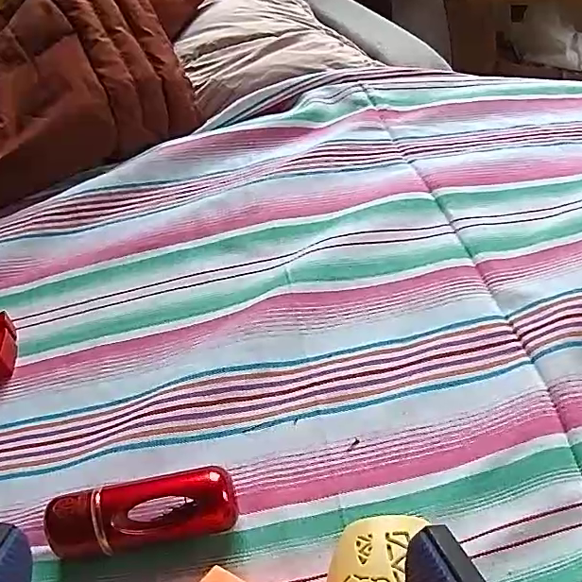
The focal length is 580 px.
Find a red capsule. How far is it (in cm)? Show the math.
Pixel: (113, 519)
Opposite edges: (133, 481), (146, 544)
Size in the image = sqrt((146 - 133)**2 + (544 - 481)**2) = 64 px
Physical size ~ 2.3 cm
Distance = focal length * physical size / size in the image = 580 * 2.3 / 64 = 20.8 cm
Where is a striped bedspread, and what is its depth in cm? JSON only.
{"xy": [354, 297], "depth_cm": 28.0}
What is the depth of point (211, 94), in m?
0.468
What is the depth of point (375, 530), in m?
0.176
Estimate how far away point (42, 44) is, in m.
0.430
